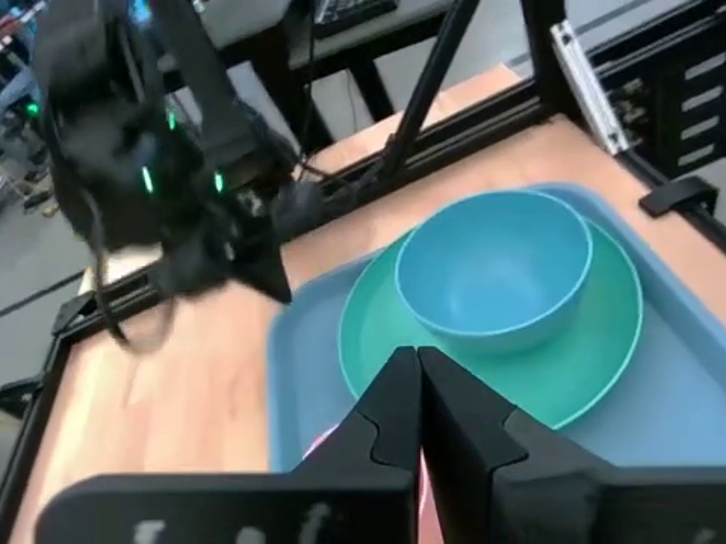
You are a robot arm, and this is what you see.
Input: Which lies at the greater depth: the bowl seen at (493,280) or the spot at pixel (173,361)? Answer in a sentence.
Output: Between the bowl seen at (493,280) and the spot at pixel (173,361), the more distant from the lens is the spot at pixel (173,361).
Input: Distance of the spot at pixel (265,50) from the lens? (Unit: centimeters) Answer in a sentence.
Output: In this image, the depth of the spot at pixel (265,50) is roughly 81.4cm.
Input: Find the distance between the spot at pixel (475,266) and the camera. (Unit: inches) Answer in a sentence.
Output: From the lens, the spot at pixel (475,266) is about 16.7in away.
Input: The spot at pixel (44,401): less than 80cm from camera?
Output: yep
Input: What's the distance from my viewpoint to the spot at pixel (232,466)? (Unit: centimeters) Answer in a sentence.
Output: The camera is separated from the spot at pixel (232,466) by 44.0cm.
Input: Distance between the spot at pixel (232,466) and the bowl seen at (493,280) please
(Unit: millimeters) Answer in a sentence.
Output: The spot at pixel (232,466) and the bowl seen at (493,280) are 286mm apart.
